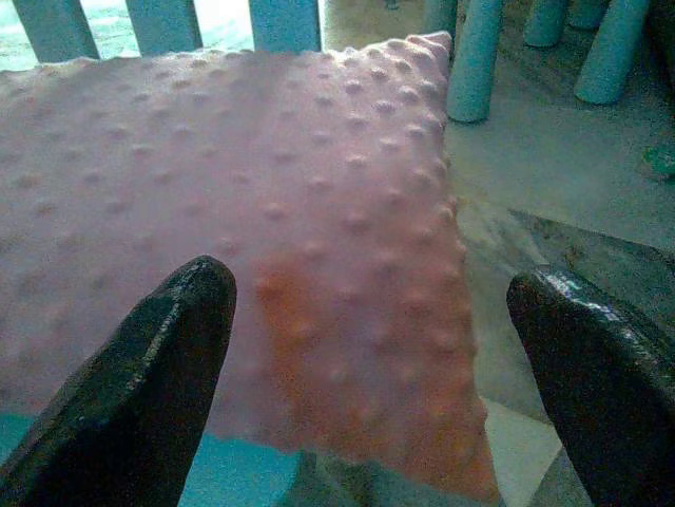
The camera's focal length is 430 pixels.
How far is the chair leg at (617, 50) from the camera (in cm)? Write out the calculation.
Real span ≈ 7.3 cm
Edge pixels: (593, 42), (632, 56)
Apparent span = sqrt((632 - 593)^2 + (56 - 42)^2) = 41 px
Depth = focal length * real span / apparent span = 430 * 7.3 / 41 = 76.6 cm
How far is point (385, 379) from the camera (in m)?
0.139
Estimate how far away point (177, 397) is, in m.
0.070
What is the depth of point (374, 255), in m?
0.141
